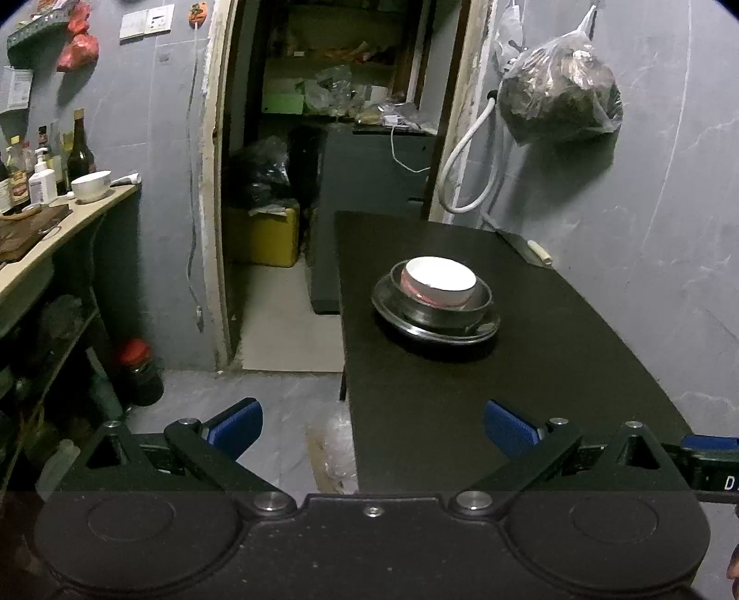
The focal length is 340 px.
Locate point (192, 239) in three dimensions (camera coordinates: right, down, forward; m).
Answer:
(-0.574, -0.240, 0.959)

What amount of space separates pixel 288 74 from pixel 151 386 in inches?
74.21

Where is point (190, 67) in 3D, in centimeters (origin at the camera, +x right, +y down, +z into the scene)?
(-50.7, -68.5, 65.8)

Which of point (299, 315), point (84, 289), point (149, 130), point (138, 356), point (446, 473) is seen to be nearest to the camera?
point (446, 473)

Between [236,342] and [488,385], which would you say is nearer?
[488,385]

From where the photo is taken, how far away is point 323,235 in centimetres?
144.0

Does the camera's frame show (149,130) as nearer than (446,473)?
No

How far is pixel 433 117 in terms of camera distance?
1.405 metres

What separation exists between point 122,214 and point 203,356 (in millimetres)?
629

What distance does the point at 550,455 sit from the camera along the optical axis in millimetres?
72

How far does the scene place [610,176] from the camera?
20.16 inches

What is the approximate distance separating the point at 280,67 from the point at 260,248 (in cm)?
116.6

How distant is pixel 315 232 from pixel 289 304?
44.4 centimetres

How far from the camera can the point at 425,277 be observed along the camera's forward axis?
38.9 centimetres

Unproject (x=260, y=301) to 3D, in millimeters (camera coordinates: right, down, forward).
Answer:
(-588, -73, 1703)

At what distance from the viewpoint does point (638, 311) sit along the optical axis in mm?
468

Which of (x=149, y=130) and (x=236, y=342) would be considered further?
(x=236, y=342)

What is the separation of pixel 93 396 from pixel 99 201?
0.657 meters

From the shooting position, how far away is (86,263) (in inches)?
30.79

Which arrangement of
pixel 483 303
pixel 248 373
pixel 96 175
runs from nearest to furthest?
pixel 483 303
pixel 96 175
pixel 248 373

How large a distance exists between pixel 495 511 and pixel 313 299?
1.611 m

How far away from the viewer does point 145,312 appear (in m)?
1.057

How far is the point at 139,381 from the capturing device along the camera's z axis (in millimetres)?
1003
